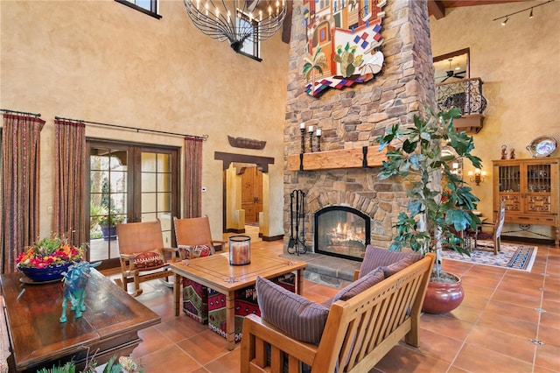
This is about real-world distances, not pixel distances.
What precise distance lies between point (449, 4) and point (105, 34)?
28.3ft

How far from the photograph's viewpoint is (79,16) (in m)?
4.60

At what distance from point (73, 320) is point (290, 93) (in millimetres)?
4841

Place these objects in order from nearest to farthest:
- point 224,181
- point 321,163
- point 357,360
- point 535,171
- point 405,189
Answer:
point 357,360 → point 405,189 → point 321,163 → point 535,171 → point 224,181

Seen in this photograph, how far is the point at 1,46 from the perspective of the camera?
13.1ft

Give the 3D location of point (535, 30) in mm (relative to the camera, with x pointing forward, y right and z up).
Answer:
(7254, 6276, 3830)

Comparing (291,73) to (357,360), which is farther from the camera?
(291,73)

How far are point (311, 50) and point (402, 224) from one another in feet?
11.3

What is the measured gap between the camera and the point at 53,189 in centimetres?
434

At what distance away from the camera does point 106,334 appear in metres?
1.62

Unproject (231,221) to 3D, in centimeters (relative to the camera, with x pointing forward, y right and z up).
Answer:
(972, -160, -114)

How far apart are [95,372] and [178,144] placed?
501 cm

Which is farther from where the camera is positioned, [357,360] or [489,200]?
[489,200]

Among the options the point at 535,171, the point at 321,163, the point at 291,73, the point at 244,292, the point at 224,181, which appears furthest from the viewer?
the point at 224,181

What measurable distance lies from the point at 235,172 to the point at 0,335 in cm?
730

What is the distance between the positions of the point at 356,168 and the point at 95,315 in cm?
372

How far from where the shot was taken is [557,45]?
694cm

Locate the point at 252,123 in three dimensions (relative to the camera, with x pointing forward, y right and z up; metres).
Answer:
(7.13, -0.66, 1.53)

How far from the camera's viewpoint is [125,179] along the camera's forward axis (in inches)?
206

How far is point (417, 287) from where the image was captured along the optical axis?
2412 millimetres

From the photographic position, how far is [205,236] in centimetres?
453

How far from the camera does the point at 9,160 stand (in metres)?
3.94
